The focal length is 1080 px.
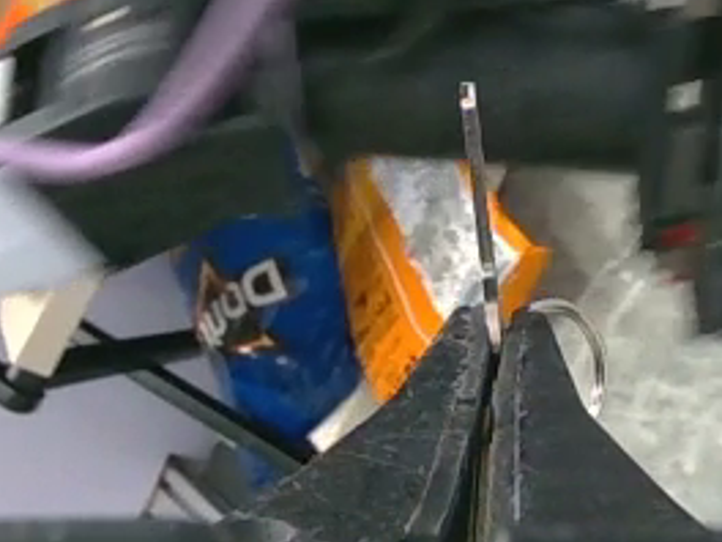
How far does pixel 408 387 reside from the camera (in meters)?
0.113

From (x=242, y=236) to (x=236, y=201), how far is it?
46.1 cm

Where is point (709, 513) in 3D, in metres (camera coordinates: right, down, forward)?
(0.167, 0.117, 0.505)

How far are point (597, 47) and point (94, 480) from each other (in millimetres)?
717

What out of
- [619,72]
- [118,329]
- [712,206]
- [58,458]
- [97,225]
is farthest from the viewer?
[58,458]

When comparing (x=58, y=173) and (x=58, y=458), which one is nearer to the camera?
(x=58, y=173)

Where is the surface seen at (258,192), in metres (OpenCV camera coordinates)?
(-0.030, -0.024, 0.329)

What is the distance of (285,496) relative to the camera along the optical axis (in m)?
0.087

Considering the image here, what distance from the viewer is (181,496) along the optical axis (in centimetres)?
90.8

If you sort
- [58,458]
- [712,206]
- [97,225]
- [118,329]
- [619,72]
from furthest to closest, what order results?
1. [58,458]
2. [118,329]
3. [97,225]
4. [619,72]
5. [712,206]

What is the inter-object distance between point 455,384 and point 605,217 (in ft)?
1.761

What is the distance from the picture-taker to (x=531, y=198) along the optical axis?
69.0 centimetres

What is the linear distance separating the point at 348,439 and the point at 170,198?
0.234 m

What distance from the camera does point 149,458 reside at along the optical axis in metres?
0.938

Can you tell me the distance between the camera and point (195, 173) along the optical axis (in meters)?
0.320

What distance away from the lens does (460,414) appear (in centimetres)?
10.2

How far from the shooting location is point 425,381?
0.113 metres

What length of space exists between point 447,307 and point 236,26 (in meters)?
0.354

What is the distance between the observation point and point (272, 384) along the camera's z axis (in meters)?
0.752

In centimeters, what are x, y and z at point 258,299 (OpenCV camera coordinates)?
(-6.8, 1.9, 76.4)

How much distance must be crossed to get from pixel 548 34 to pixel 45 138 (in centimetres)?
14.3

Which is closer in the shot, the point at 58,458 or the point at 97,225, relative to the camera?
the point at 97,225

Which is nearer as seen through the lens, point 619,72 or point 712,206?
point 712,206
